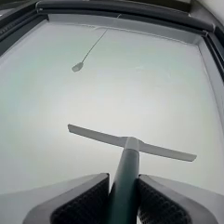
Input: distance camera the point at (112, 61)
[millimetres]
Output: ~424 millimetres
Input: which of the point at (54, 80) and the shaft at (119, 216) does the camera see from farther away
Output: the point at (54, 80)
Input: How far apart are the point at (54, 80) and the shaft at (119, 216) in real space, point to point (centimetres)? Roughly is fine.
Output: ~37 centimetres
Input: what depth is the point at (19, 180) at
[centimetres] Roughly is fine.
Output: ~22 centimetres
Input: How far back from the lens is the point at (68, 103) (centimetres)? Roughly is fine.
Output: ~32 centimetres
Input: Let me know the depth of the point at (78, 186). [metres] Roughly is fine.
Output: ~0.08 metres
